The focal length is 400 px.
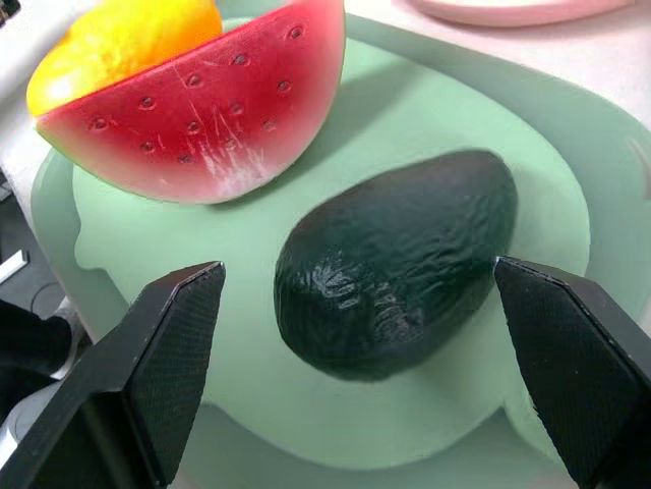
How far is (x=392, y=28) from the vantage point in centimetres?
21.1

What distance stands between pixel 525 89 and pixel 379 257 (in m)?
0.12

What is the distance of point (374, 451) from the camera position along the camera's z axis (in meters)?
0.12

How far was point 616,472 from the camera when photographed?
61 mm

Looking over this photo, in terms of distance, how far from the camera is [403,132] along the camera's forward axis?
177mm

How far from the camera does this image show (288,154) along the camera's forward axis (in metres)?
0.18

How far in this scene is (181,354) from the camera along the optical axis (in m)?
0.07

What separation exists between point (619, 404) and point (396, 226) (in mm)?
58

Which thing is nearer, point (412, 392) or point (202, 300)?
point (202, 300)

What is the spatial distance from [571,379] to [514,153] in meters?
0.11

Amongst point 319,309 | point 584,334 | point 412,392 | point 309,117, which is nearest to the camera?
point 584,334

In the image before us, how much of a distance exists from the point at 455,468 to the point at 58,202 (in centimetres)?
23.9

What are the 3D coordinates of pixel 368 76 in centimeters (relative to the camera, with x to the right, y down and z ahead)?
(2.4, -8.4, 19.9)

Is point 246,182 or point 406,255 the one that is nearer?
point 406,255

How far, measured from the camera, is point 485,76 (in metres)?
0.18

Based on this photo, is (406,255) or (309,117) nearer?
(406,255)

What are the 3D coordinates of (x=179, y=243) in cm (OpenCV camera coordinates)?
(-6.6, -0.1, 18.8)

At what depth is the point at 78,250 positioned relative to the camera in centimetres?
20.4

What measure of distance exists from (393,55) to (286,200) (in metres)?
0.09

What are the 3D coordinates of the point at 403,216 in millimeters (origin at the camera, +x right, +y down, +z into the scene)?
(22, -7, 105)

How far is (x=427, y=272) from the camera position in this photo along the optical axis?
100 mm

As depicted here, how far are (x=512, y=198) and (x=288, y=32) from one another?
0.10 metres

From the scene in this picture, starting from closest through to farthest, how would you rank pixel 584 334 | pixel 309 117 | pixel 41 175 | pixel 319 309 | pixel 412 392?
pixel 584 334 < pixel 319 309 < pixel 412 392 < pixel 309 117 < pixel 41 175
